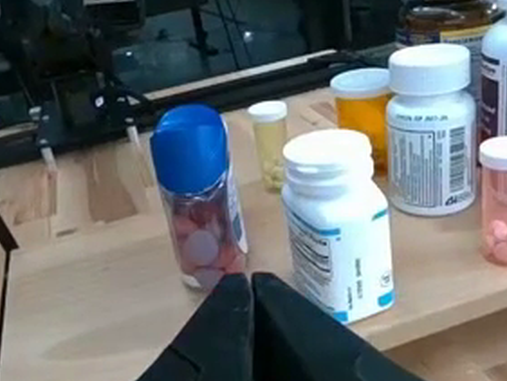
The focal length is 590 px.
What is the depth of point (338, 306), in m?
0.275
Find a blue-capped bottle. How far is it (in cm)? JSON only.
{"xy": [193, 197], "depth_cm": 29.2}
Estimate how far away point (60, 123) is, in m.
0.754
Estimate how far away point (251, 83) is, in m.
0.805
